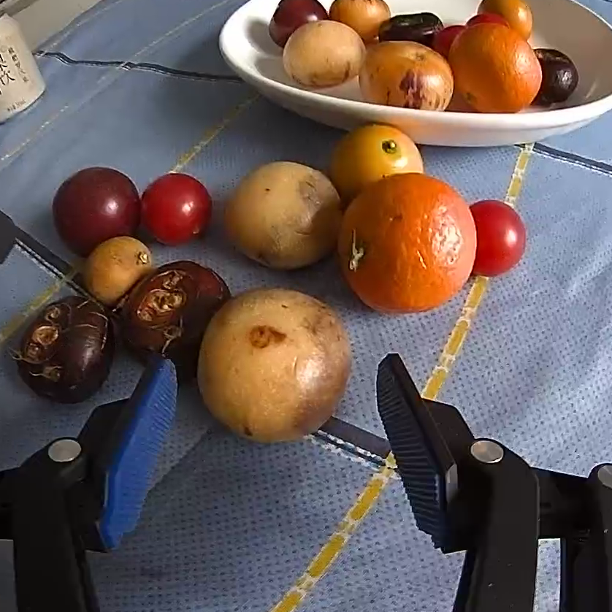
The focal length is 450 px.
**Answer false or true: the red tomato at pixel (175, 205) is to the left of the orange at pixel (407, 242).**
true

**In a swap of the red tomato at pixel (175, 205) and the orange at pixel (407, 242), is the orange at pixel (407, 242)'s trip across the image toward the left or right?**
left

